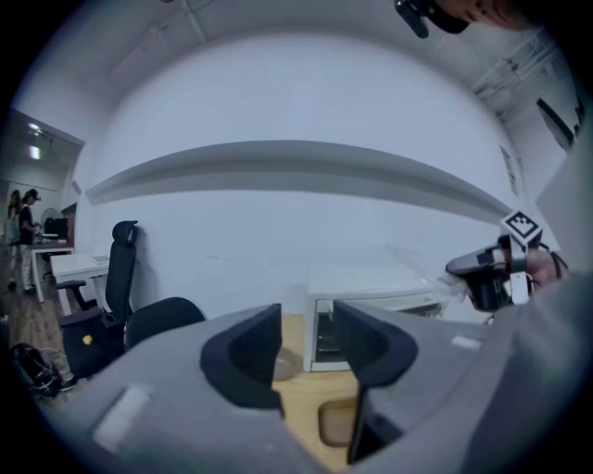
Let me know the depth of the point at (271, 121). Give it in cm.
50.5 cm

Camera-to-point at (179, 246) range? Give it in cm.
66.3 cm

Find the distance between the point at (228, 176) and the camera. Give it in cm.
68.8 cm

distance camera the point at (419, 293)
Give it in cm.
30.3 cm

